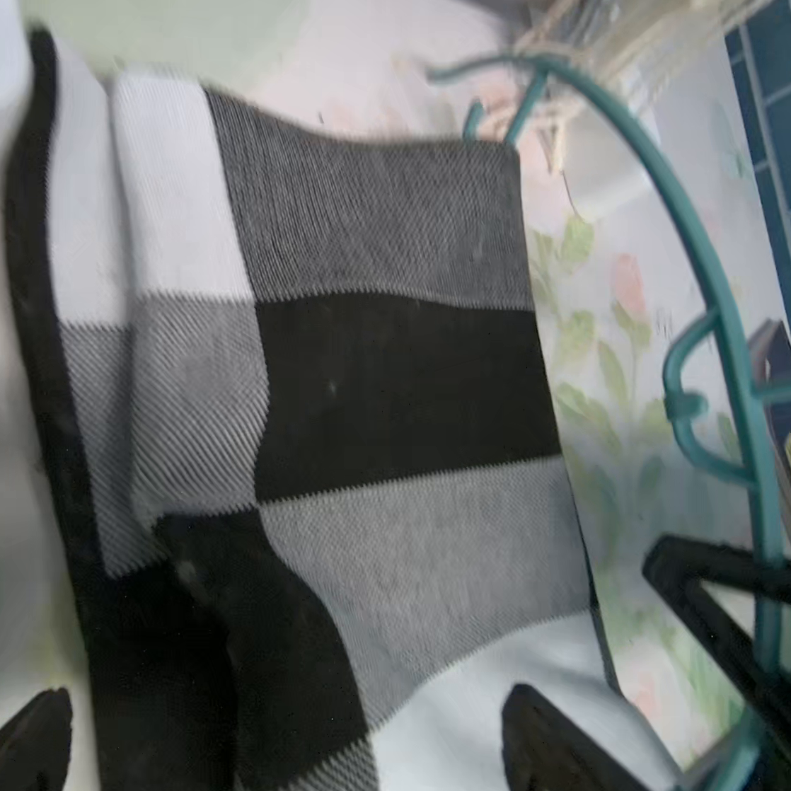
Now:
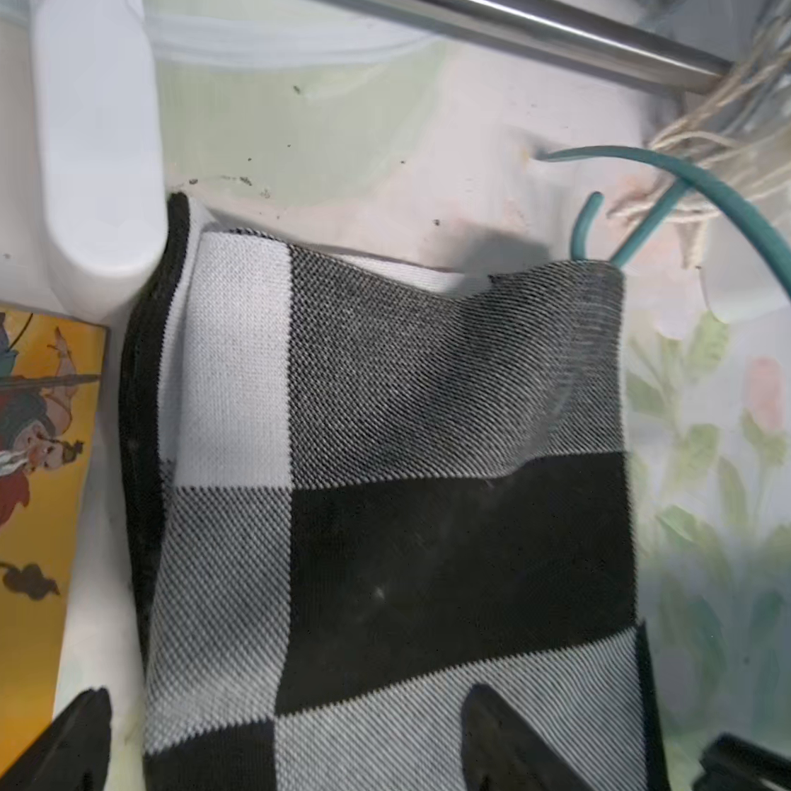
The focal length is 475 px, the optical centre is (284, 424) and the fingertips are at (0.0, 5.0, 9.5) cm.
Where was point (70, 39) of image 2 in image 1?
out of view
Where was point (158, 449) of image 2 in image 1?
[51, 310]
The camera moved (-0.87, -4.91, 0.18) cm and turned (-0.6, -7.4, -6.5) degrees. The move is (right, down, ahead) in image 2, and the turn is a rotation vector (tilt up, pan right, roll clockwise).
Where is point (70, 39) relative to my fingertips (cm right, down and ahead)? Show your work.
Match in image 1: out of view, so can't triangulate
Estimated depth: about 13.0 cm
Right of the camera: about -5.8 cm
Down from the camera: about -9.9 cm
Offset = (right, down, depth) - fingertips = (-5.8, -9.9, 13.0) - (0.0, 5.0, 9.5) = (-5.8, -14.9, 3.5) cm
Would the fingertips close on that exact spot? no
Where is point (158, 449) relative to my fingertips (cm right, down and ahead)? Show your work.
Match in image 1: (51, 310)
Lens distortion: small
Corrected for the turn = (51, 310) rotated by (0.6, 7.4, 6.5) degrees = (136, 290)
Parallax in y = 290 - 449 = -159 px
Pixels from centre = 290 - 424 = -134 px
Depth = (focal length * move down - pixels from centre * move ahead) / parallax = (475 * (-4.91) - (-134) * 0.18) / (-159) = (-2332.25 - (-24.12)) / (-159) = -2308.13 / (-159) = 14.5 cm
Right of the camera = (x - centre x) * depth / focal length = (158 - 284) * 14.5 / 475 = -3.8 cm
Down from the camera = (y - centre y) * depth / focal length = (449 - 424) * 14.5 / 475 = 0.8 cm
Offset = (right, down, depth) - fingertips = (-3.8, 0.8, 14.5) - (0.0, 5.0, 9.5) = (-3.8, -4.2, 5.0) cm
Would the fingertips close on that exact spot? no
